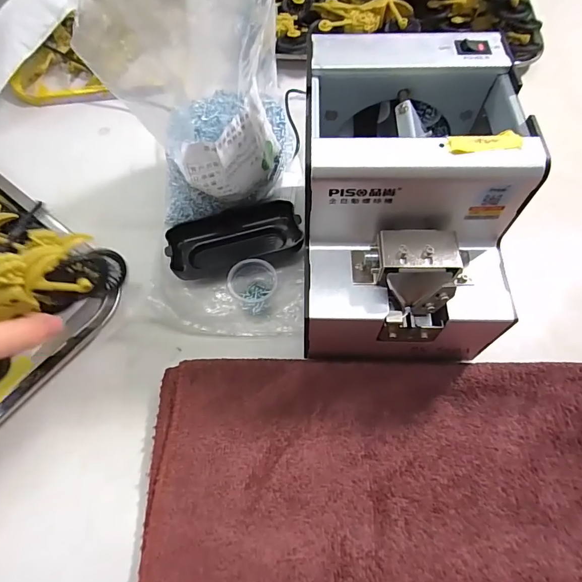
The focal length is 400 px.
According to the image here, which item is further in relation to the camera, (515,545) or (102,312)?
(102,312)

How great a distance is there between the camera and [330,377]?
293mm

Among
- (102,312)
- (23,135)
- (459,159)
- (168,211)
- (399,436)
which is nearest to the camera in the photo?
(459,159)

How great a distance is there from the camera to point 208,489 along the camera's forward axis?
0.27 metres

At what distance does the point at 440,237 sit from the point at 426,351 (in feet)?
0.29

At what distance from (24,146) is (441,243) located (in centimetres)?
44.2

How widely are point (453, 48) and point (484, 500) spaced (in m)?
0.29

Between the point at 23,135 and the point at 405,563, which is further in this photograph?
the point at 23,135

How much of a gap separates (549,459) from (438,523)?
88 mm

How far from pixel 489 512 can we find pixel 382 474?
0.07 meters

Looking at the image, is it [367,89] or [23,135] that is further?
[23,135]

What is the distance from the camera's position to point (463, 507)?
25.7cm

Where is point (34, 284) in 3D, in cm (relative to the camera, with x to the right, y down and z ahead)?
(-14.6, -0.4, 22.8)

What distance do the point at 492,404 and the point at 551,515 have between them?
72 millimetres

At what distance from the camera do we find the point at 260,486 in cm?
26.5

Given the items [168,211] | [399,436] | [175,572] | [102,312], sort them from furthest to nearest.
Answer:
[168,211] → [102,312] → [399,436] → [175,572]

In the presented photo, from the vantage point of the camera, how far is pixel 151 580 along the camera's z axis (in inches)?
9.41

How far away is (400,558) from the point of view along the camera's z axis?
24.5cm

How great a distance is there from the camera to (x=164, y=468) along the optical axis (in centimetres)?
26.7

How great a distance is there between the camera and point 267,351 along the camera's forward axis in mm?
309

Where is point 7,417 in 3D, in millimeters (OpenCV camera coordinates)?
(-197, 88, 278)

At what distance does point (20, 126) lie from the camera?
44.2 centimetres

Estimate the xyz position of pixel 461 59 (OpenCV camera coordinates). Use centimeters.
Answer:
(10.4, -14.2, 24.4)
